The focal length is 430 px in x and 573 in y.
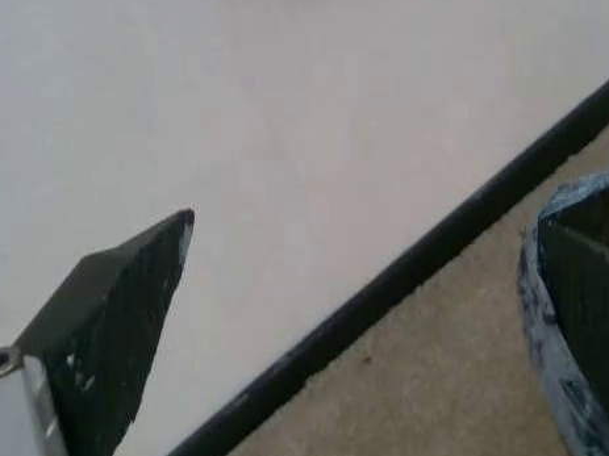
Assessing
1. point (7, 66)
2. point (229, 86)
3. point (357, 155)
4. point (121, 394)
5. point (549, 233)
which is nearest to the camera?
point (121, 394)

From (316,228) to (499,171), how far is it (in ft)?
0.87

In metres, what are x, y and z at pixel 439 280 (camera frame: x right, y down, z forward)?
(0.184, 0.053, 0.565)

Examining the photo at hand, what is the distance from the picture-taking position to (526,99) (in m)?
0.52

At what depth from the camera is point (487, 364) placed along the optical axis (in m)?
0.48

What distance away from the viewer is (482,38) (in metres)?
0.46

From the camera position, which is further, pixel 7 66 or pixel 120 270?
pixel 7 66

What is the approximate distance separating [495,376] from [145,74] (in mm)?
425

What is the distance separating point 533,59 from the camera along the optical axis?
19.70 inches

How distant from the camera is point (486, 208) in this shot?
1.851 feet

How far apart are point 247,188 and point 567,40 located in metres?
0.42

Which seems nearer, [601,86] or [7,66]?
[7,66]

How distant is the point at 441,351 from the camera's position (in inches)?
20.07

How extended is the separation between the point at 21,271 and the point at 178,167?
14.9 centimetres

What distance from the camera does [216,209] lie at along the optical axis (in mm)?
424

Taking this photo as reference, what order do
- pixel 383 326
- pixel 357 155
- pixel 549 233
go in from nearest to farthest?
pixel 549 233
pixel 357 155
pixel 383 326

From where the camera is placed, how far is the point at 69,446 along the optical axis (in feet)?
0.26

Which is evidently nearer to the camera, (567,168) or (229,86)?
(229,86)

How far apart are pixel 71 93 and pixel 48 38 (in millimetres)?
33

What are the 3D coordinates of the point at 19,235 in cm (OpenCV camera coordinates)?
(-24.0, 0.5, 36.7)

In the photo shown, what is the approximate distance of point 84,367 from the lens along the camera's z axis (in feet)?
0.26

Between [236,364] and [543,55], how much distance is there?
46.8 cm

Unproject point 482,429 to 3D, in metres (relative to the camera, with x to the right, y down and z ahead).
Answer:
(0.191, 0.162, 0.444)
